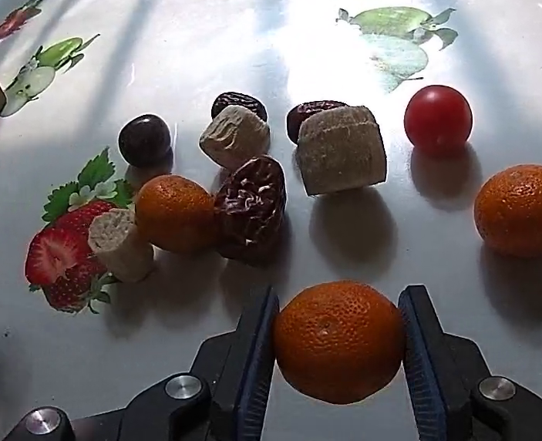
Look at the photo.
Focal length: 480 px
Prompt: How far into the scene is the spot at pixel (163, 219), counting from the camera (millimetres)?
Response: 180 millimetres from the camera.

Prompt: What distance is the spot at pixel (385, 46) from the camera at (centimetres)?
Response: It's roughly 24.9 centimetres from the lens.

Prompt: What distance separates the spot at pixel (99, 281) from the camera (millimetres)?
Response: Maybe 203 millimetres.

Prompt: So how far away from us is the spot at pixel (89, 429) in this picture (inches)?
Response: Estimated at 3.0 inches.

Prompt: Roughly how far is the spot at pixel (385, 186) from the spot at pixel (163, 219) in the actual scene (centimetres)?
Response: 9.1 centimetres

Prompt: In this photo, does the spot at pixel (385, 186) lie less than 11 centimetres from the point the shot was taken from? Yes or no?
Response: no

